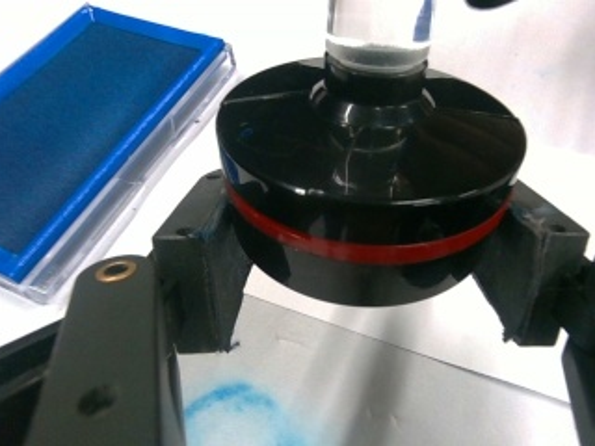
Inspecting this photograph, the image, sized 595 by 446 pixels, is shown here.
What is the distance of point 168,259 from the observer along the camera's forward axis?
0.225ft

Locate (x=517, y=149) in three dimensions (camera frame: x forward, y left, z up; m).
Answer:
(0.065, -0.037, 0.012)

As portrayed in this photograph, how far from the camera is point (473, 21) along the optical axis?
0.698ft

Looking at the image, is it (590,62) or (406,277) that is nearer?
(406,277)

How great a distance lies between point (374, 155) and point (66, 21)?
8.39 inches

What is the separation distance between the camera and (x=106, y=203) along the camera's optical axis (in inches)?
6.33

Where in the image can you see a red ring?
[372, 253]

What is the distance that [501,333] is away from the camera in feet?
0.419

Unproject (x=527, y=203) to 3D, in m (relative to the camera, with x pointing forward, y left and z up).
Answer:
(0.074, -0.045, 0.004)

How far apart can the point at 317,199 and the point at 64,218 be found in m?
0.125

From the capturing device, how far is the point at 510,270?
0.243 ft

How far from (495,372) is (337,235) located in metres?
0.095

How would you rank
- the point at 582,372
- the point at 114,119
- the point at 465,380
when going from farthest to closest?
the point at 114,119 → the point at 465,380 → the point at 582,372

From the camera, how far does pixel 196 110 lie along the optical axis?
191 mm

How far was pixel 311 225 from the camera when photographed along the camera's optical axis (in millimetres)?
61

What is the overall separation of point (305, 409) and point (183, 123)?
13.1cm

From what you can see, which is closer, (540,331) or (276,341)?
(540,331)

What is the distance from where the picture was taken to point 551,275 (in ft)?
0.214
